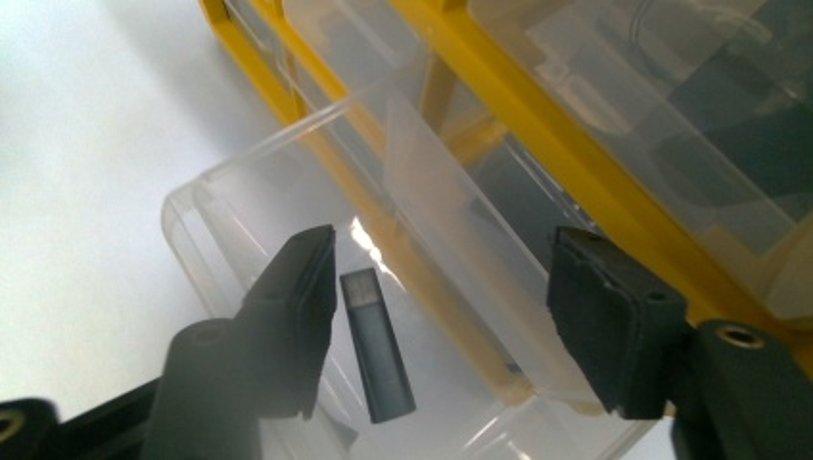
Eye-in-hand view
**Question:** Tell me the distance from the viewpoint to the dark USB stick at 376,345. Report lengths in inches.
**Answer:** 6.6 inches

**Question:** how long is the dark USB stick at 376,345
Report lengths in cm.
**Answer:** 6.0 centimeters

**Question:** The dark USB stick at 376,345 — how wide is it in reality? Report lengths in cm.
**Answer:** 1.7 centimeters

